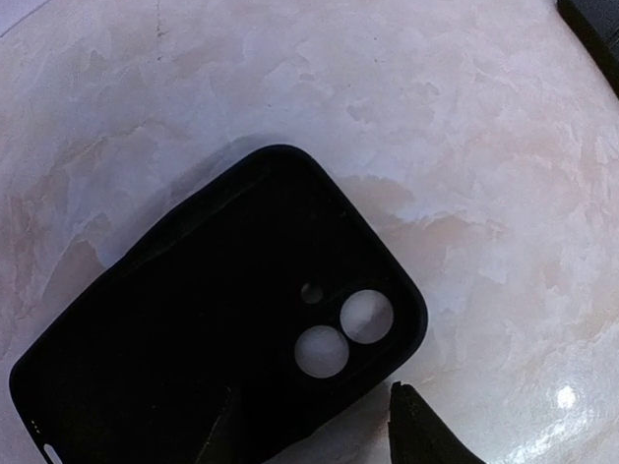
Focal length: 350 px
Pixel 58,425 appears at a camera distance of 3.8 inches.
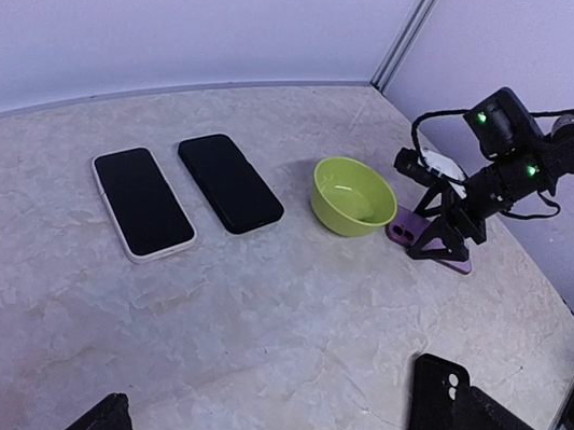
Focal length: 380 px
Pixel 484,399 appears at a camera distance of 3.1 inches.
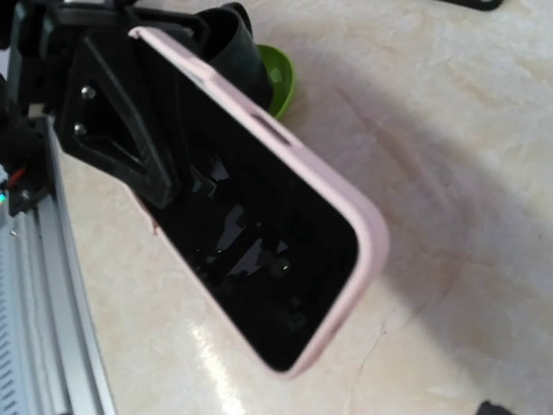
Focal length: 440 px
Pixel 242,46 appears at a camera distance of 13.6 inches.
